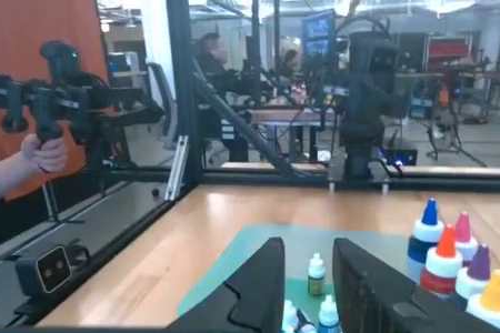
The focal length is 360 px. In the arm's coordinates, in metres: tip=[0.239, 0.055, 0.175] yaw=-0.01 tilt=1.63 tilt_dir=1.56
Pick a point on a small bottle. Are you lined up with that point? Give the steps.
Small bottle: pixel (316, 272)
Where the gripper would land if lowered straight down: below the picture
Gap right in the picture ~ 0.027 m
Gap up in the picture ~ 0.246 m
Picture right, in the arm's axes = (cos(yaw), sin(yaw)) = (cos(-0.01), sin(-0.01)) = (1.000, -0.010)
Picture up, in the arm's axes = (-sin(yaw), cos(yaw)) = (0.010, 1.000)
Move = gap right * picture right + gap up * picture up = 0.027 * (1.000, -0.010) + 0.246 * (0.010, 1.000) = (0.029, 0.246) m
Target = tip + move = (0.239, 0.055) + (0.029, 0.246) = (0.268, 0.301) m
Distance to move = sqrt(0.029**2 + 0.246**2) = 0.248 m
Lined up (within 0.02 m)? 0.248 >= 0.02, so no
